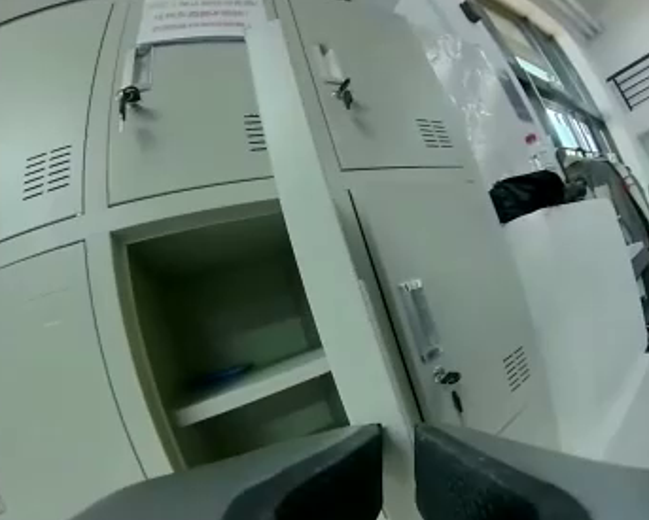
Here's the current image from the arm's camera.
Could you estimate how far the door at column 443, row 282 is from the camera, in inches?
Depth: 16 in.
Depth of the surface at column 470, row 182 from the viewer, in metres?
I'd say 0.49 m.
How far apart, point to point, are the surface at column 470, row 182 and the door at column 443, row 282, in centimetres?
I'd say 22 cm.
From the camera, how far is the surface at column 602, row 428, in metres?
Around 0.37 m.
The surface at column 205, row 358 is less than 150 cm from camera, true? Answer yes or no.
Yes
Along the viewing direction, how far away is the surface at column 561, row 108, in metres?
Looks like 2.58 m.
